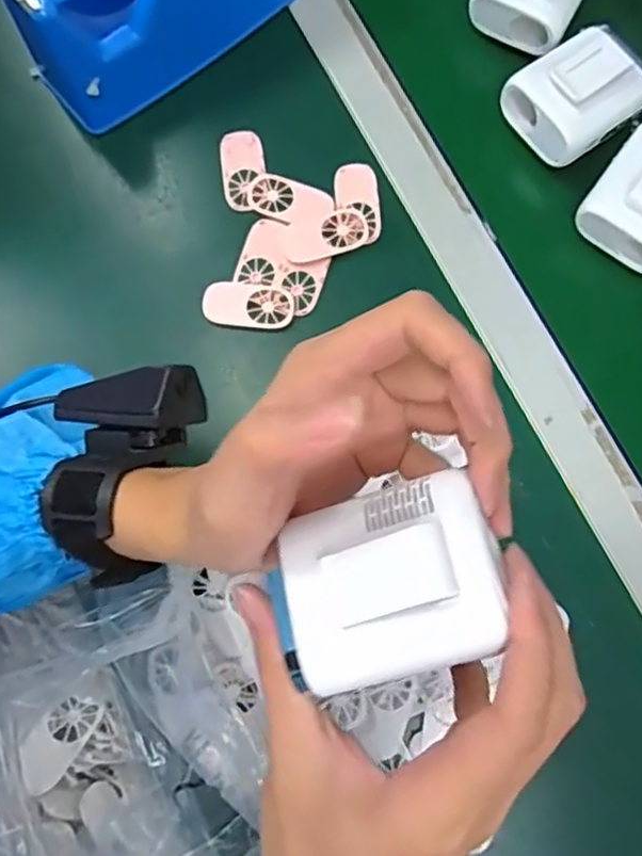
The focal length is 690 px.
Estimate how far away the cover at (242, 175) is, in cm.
47.1
